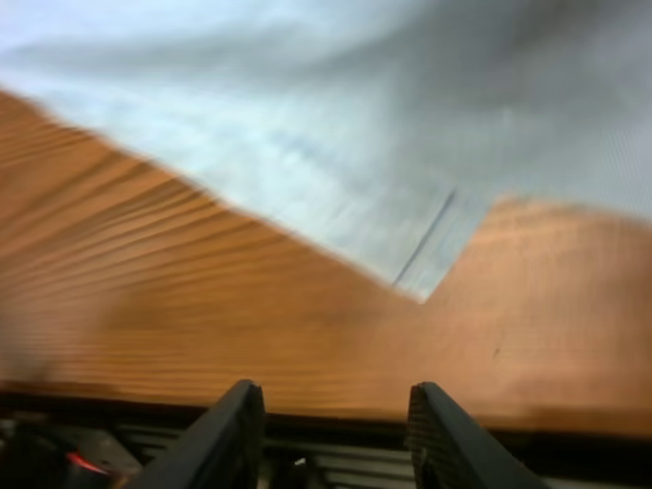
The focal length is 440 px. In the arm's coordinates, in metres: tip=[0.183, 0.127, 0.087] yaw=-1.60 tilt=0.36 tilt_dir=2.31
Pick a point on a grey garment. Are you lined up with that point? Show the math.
Grey garment: at (357, 114)
Where the gripper would land: (400, 184)
Gap right in the image ~ -0.017 m
Gap up in the image ~ 0.026 m
Image right, in the arm's axes = (cos(yaw), sin(yaw)) = (cos(-1.60), sin(-1.60)) = (-0.029, -1.000)
Image up, in the arm's axes = (-sin(yaw), cos(yaw)) = (1.000, -0.029)
Move = gap right * image right + gap up * image up = -0.017 * (-0.029, -1.000) + 0.026 * (1.000, -0.029) = (0.026, 0.016) m
New position = tip + move = (0.183, 0.127) + (0.026, 0.016) = (0.209, 0.143) m
Length of the move = sqrt(0.026**2 + 0.016**2) = 0.031 m
Lined up (within 0.02 m)? 0.031 >= 0.02, so no
